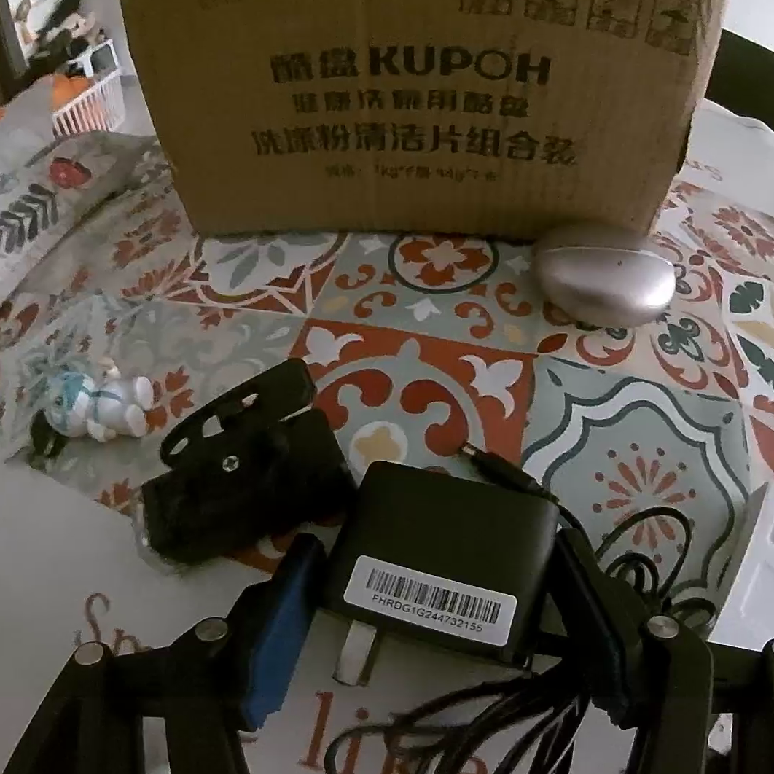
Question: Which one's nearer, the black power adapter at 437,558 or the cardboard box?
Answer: the black power adapter

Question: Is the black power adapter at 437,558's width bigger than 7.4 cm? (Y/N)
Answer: N

